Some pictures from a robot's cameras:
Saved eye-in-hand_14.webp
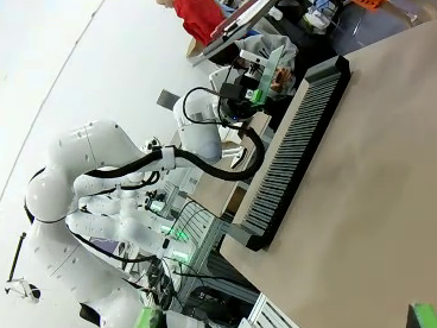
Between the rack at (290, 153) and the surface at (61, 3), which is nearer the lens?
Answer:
Pretty sure it's the rack at (290, 153).
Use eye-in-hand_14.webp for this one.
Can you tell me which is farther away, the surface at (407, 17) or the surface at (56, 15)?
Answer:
The surface at (56, 15) is deeper.
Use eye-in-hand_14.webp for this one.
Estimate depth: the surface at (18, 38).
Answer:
It's about 15.9 ft away.
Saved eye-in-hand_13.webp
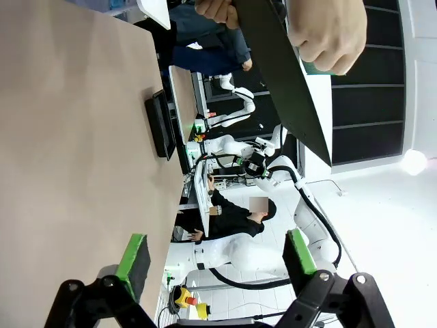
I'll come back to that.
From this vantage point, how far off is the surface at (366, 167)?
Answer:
The camera is 16.1 ft from the surface at (366, 167).
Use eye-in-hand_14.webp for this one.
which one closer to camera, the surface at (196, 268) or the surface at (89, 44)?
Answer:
The surface at (196, 268) is closer to the camera.
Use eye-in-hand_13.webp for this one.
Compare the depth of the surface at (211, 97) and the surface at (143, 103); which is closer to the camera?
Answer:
The surface at (143, 103) is nearer the lens.
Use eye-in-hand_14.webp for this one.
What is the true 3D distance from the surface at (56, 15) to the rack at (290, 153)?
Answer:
My estimate is 16.2 ft.
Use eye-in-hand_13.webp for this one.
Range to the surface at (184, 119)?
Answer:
It's 6.1 ft away.
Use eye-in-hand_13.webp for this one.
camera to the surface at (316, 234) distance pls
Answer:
3.0 ft or so.
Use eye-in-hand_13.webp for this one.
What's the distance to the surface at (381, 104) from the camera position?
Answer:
The camera is 14.4 ft from the surface at (381, 104).
